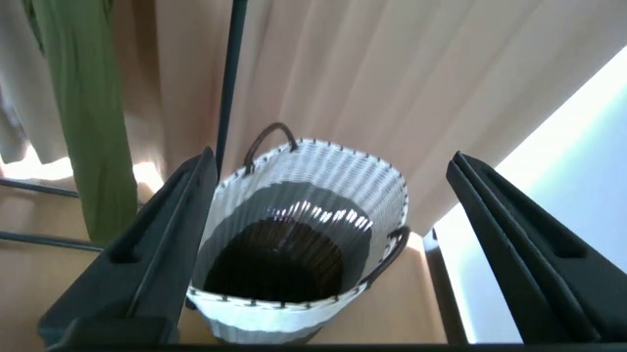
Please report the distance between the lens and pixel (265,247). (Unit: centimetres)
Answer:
93.2 centimetres
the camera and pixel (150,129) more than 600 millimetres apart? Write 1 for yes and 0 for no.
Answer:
1
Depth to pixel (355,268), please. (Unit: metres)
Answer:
0.794 metres
